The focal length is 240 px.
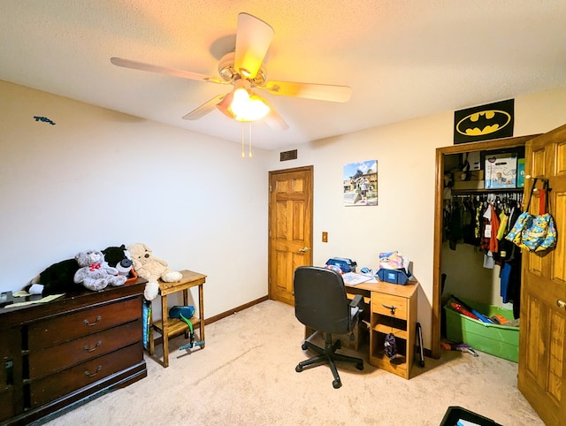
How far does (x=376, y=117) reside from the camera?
2.44 metres

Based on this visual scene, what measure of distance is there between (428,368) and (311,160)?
2609 millimetres

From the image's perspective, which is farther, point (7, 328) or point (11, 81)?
point (11, 81)

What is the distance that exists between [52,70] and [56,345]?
1.89 m

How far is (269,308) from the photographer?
3.59 meters

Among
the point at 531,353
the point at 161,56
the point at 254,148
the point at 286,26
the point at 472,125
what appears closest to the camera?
the point at 286,26

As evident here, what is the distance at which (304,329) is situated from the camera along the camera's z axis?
2916mm

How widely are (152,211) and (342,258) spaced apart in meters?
2.26

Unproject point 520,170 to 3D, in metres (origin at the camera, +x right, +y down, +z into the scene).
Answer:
(2.33, -0.42, 2.38)

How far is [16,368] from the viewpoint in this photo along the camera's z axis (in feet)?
5.12

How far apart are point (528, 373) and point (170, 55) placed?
3.34m

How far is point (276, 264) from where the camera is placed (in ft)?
12.6

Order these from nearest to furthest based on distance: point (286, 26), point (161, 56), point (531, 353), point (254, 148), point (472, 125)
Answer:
point (286, 26)
point (161, 56)
point (531, 353)
point (472, 125)
point (254, 148)

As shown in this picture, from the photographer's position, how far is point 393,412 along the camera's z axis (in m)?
1.74

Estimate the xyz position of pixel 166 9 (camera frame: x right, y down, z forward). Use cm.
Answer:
(-54, -94, 112)

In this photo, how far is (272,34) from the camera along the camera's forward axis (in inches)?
40.8

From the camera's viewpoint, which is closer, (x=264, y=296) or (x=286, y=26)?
(x=286, y=26)

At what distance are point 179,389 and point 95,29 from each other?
249 centimetres

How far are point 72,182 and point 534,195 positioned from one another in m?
3.72

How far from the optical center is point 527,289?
73.7 inches

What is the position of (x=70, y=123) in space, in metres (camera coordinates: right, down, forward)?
(-1.83, -0.77, 2.08)

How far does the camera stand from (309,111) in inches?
89.8

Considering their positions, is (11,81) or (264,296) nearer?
(11,81)
